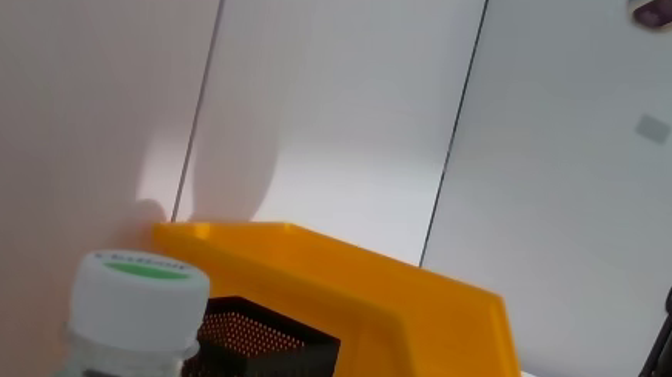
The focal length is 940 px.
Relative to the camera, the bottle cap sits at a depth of 9 inches.
